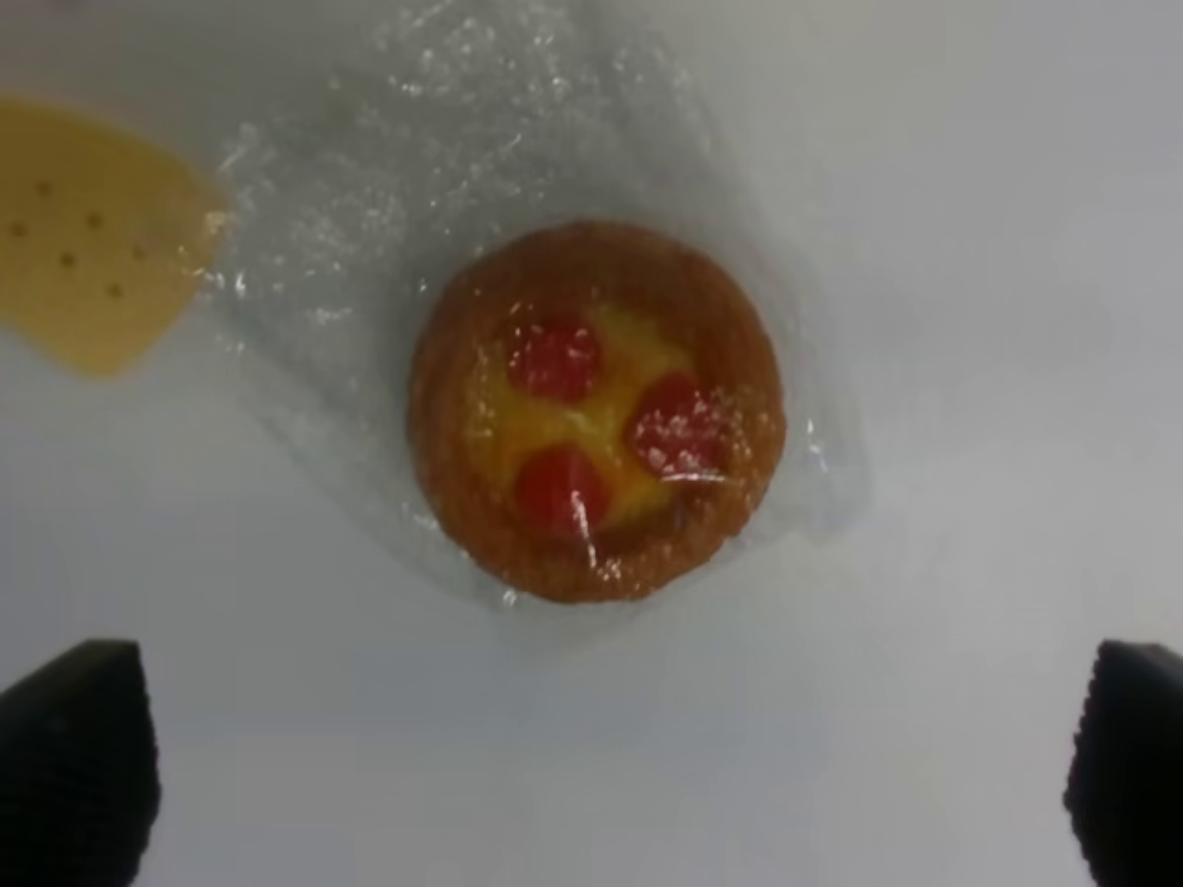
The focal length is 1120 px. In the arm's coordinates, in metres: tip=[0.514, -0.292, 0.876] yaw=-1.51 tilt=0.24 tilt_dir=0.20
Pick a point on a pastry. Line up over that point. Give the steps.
Pastry: at (596, 409)
Where the gripper would land: (608, 521)
Gap right in the image ≈ -0.003 m
Gap up in the image ≈ 0.021 m
Image right, in the arm's axes = (cos(yaw), sin(yaw)) = (cos(-1.51), sin(-1.51)) = (0.061, -0.998)
Image up, in the arm's axes = (-sin(yaw), cos(yaw)) = (0.998, 0.061)
Move = gap right × image right + gap up × image up = -0.003 × (0.061, -0.998) + 0.021 × (0.998, 0.061) = (0.021, 0.004) m
Goal = tip + move = (0.514, -0.292) + (0.021, 0.004) = (0.535, -0.288) m
Length of the move = √(0.021² + 0.004²) = 0.021 m
Lined up before the move (within 0.02 m)? 0.021 ≥ 0.02, so no
